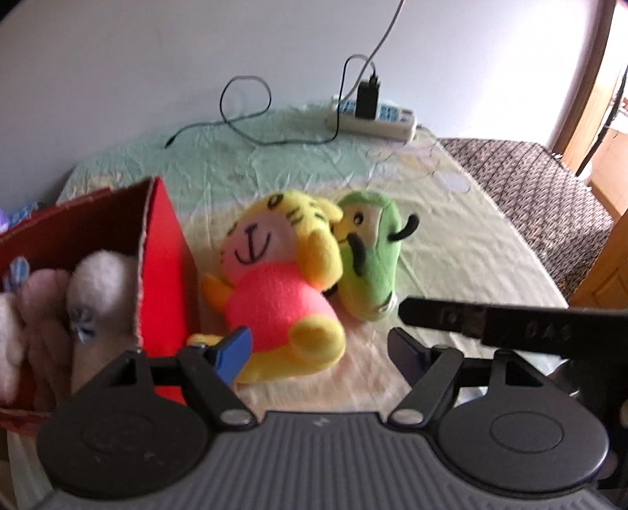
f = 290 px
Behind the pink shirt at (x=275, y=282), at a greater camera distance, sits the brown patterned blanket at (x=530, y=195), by 42.1 cm.
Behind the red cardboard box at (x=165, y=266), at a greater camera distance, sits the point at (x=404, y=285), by 10.9 cm.
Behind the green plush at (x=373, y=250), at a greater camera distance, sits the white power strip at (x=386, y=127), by 22.5 cm.
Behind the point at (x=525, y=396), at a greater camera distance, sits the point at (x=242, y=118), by 47.5 cm.
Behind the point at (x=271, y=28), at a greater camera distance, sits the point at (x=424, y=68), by 14.9 cm.
